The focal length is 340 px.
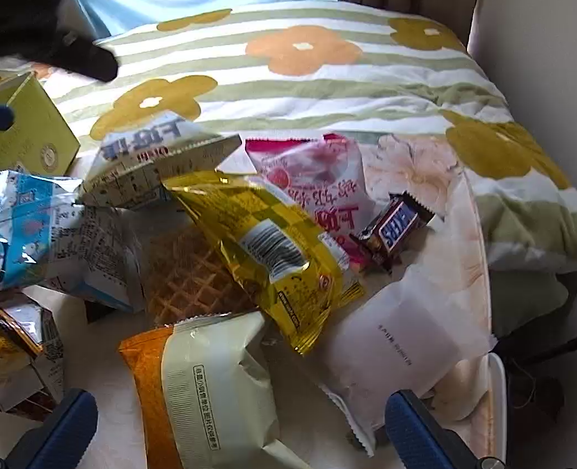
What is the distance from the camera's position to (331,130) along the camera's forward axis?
567 millimetres

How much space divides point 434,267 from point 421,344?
84 mm

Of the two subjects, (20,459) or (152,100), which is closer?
(20,459)

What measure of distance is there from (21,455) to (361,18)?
1.169m

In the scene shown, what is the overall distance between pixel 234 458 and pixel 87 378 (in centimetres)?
14.1

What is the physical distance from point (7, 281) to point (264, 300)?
0.532ft

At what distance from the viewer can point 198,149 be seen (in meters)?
0.223

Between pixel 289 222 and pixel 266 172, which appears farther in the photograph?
pixel 266 172

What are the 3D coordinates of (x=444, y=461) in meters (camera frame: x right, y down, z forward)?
(0.043, 0.055, 0.067)

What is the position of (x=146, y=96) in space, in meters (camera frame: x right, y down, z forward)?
(-0.326, -0.350, 0.732)

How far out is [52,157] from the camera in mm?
296

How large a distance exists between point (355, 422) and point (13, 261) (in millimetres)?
232

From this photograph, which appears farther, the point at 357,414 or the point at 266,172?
the point at 266,172

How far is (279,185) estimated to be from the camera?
0.840 ft

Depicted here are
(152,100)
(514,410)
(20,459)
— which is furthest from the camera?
(152,100)

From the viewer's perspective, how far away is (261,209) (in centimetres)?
19.8

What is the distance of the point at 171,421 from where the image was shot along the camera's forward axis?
0.471 ft

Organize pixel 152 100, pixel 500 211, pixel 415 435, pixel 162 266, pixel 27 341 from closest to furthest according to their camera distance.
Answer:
pixel 415 435 < pixel 27 341 < pixel 162 266 < pixel 500 211 < pixel 152 100

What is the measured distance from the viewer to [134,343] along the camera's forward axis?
0.594 feet

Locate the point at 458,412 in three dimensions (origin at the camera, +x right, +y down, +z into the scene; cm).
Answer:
(11.8, 10.9, 18.3)

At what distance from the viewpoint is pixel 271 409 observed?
0.162 meters

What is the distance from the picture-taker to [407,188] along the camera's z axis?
0.287m
